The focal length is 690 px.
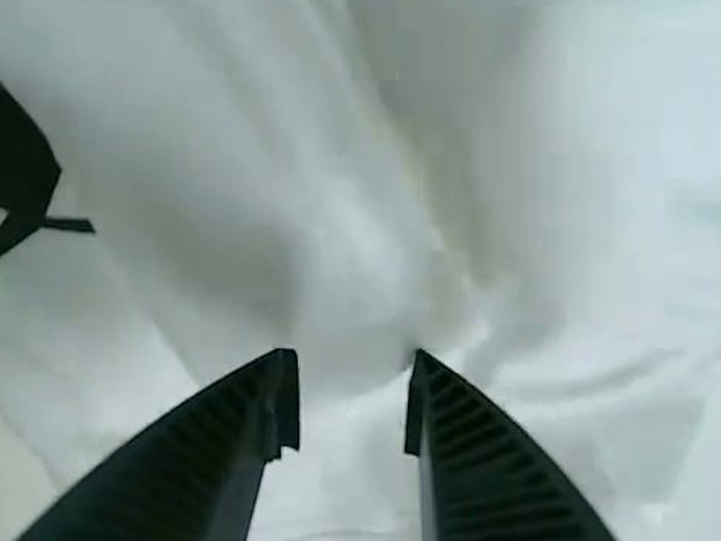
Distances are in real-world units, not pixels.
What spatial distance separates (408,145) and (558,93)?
2.9 centimetres

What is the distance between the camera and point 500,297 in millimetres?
139

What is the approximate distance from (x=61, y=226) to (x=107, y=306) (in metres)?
0.02

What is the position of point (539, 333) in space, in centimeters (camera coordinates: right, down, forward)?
(3.6, 1.3, 14.2)

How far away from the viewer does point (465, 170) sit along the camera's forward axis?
0.426ft

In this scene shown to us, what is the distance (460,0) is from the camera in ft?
0.39

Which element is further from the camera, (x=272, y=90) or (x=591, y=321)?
(x=591, y=321)

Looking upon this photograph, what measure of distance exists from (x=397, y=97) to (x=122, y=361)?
0.08 meters

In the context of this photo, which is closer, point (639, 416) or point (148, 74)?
point (148, 74)

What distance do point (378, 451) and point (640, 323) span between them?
2.46 inches

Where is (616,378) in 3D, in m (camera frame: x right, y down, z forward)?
(0.055, 0.023, 0.151)

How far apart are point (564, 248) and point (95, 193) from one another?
0.297ft

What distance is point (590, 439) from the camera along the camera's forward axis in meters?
0.16

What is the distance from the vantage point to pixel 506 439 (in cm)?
10.5

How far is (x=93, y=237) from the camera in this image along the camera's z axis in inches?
5.20

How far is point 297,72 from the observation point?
120mm

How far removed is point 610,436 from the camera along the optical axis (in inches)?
6.21

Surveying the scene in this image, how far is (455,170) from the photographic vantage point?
130 millimetres

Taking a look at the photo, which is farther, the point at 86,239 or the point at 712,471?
the point at 712,471

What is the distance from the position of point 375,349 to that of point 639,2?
80mm

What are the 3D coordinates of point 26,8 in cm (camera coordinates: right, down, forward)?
(-5.5, -4.3, 11.2)
